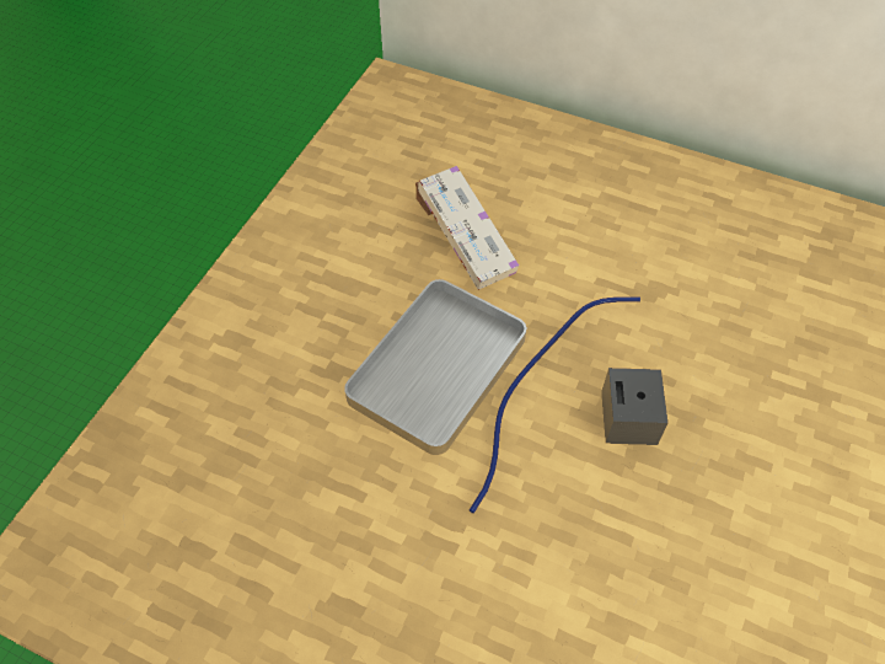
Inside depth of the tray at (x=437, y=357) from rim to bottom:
0.02m
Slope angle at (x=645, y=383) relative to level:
0°
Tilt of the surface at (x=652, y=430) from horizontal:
90°
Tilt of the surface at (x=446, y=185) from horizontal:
12°
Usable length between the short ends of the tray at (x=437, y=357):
0.20m
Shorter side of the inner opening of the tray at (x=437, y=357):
0.14m
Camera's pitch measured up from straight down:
34°
